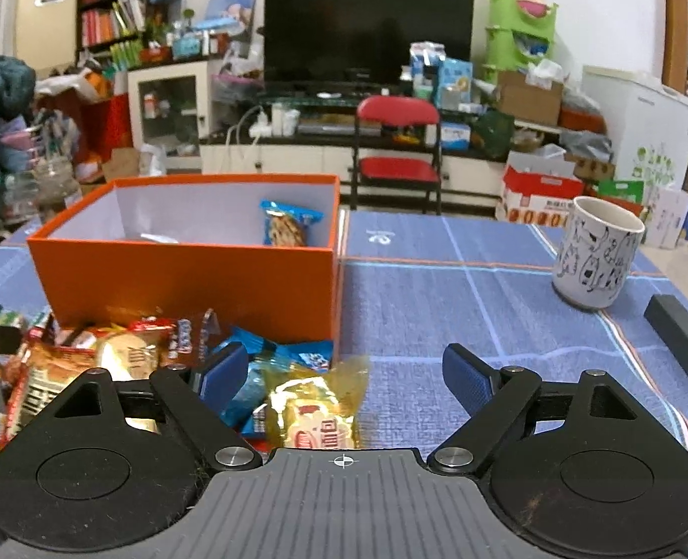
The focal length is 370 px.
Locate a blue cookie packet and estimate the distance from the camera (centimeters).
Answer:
[287,228], 38.7 centimeters

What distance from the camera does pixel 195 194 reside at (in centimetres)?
40.3

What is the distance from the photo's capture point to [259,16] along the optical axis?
173.3 centimetres

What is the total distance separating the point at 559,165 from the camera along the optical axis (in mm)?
1370

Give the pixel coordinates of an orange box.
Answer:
(191, 278)

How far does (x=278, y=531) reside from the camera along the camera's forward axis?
0.144ft

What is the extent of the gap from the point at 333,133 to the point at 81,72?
129.4cm

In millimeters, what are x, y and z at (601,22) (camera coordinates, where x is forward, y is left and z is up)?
(1417, -1551, 1516)

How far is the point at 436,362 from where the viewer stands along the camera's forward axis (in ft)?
1.008

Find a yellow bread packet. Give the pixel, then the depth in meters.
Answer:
(318,410), 0.201 meters

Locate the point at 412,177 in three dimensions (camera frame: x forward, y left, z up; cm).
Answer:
(120.9, -23.1, 34.1)

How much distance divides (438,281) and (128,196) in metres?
0.391

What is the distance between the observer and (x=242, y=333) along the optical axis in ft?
0.879

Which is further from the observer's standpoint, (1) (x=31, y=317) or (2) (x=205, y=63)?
(2) (x=205, y=63)

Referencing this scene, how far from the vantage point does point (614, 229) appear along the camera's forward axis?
305mm

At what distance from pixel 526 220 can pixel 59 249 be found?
1562 mm

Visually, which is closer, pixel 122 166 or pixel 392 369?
pixel 392 369

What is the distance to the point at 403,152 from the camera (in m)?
1.484

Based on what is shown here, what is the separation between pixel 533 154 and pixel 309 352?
1.621 meters

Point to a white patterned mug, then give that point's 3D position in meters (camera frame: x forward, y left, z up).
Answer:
(595, 260), at (0.331, -0.267, 0.017)

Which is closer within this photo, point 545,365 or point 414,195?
point 545,365
